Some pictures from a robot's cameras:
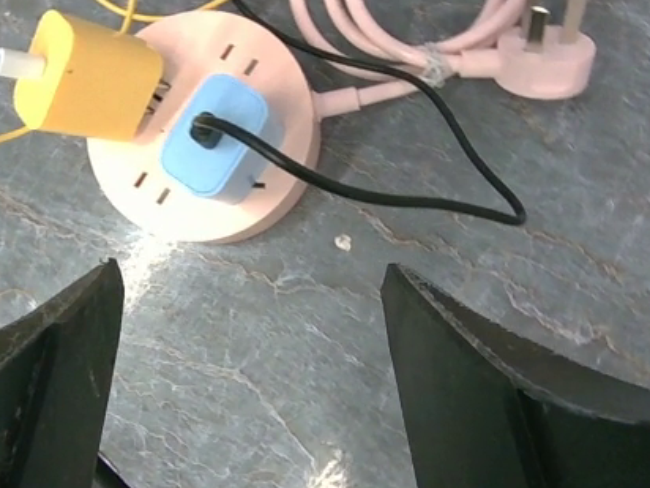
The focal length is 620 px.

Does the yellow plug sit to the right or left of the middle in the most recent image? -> left
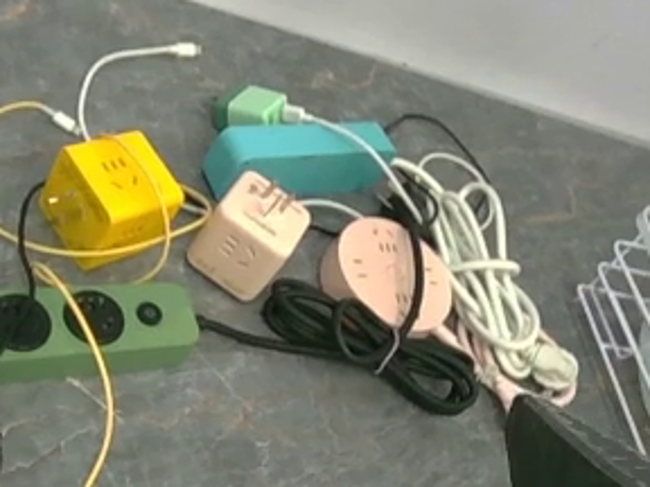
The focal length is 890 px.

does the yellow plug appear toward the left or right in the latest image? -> left
